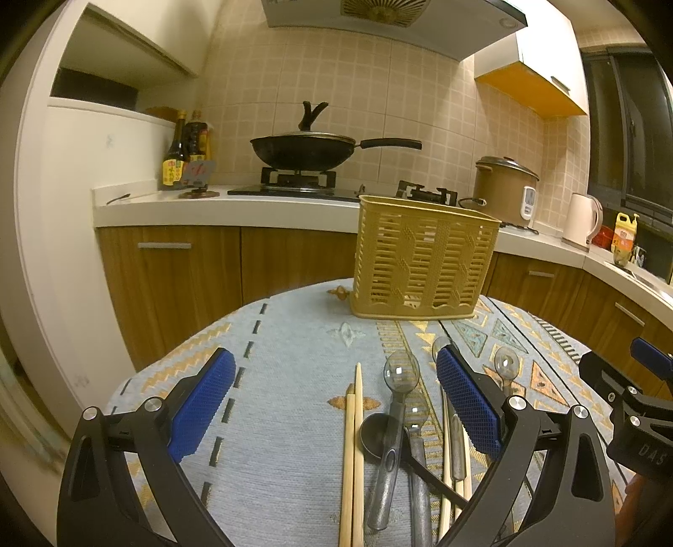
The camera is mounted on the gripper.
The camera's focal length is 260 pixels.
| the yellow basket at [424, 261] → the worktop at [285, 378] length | 0.201 m. |
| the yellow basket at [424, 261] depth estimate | 0.293 m. |
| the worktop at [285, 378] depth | 0.219 m. |
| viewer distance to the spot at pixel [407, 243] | 0.283 m. |
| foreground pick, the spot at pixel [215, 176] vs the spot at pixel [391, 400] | The spot at pixel [391, 400]. |
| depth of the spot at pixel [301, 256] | 0.498 m. |
